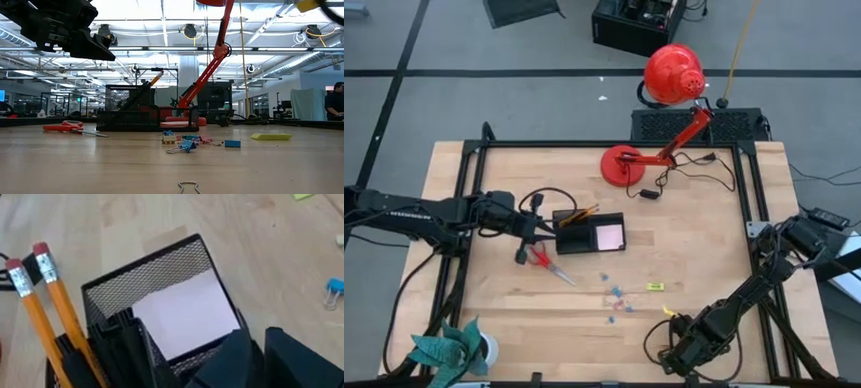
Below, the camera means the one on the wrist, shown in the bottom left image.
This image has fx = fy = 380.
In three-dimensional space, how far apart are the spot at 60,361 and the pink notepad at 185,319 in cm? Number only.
13.5
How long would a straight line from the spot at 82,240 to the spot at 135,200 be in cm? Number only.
7.9
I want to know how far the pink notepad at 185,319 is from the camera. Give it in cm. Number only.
30.7
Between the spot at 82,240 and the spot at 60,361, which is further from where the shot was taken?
spot at 82,240
